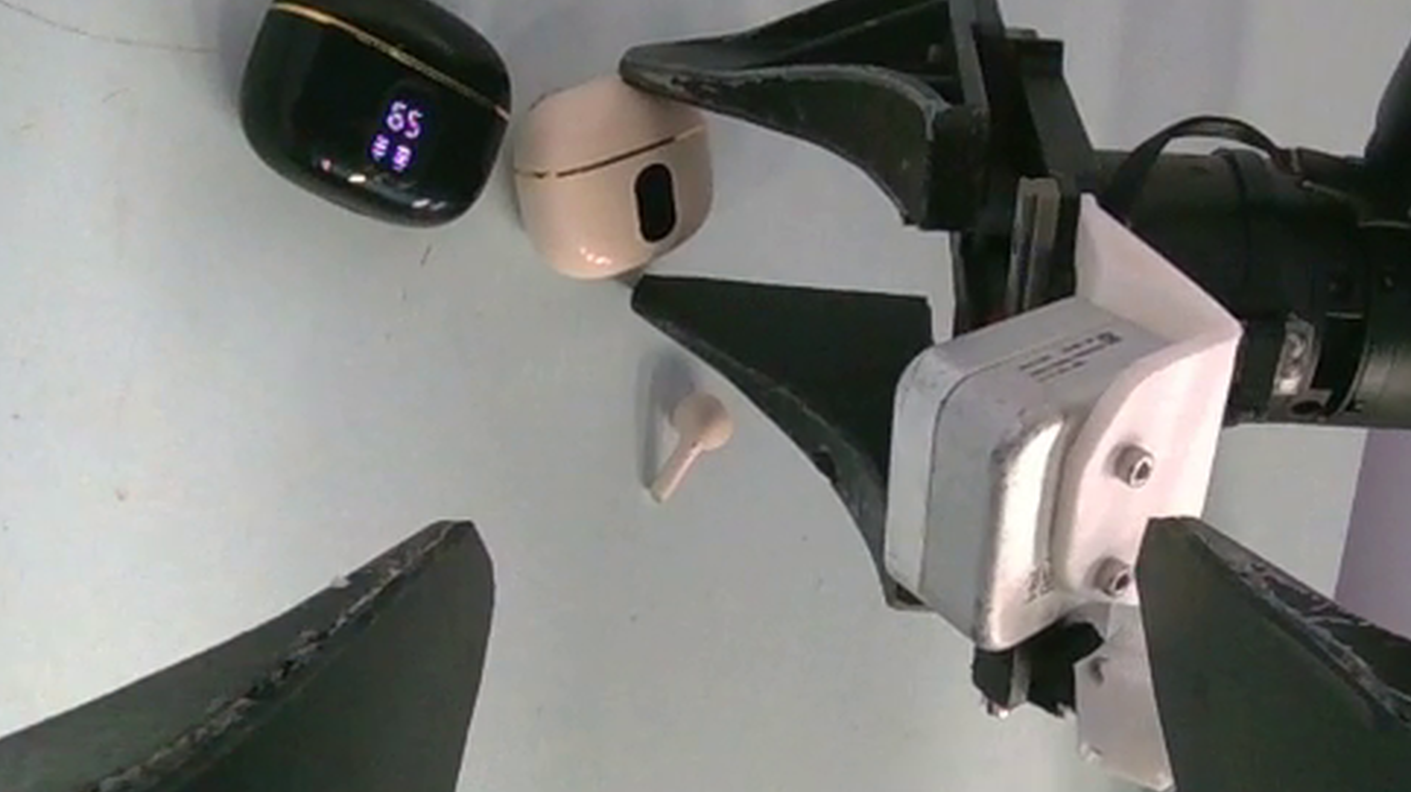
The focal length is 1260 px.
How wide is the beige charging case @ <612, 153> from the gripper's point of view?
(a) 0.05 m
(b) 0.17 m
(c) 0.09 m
a
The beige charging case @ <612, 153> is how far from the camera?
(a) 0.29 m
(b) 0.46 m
a
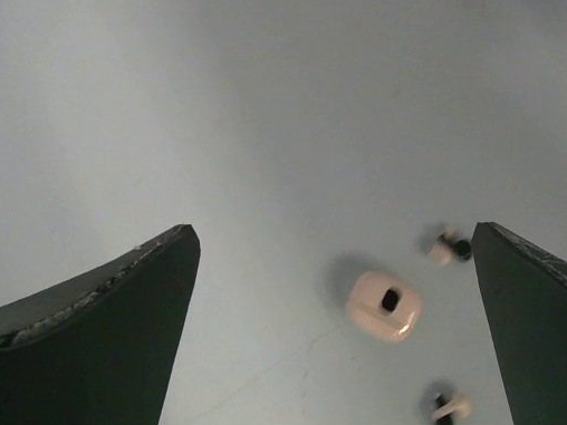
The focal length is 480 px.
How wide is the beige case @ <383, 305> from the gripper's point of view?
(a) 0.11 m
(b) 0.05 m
b
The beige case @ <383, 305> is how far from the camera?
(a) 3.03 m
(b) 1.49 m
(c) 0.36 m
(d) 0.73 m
c
